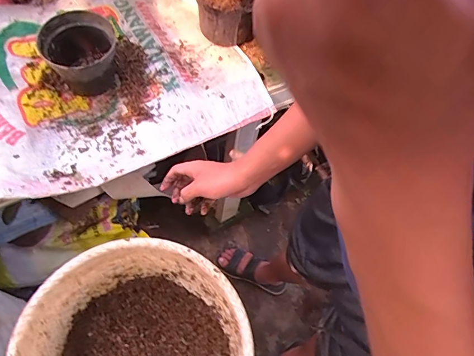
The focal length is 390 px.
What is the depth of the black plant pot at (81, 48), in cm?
74.2
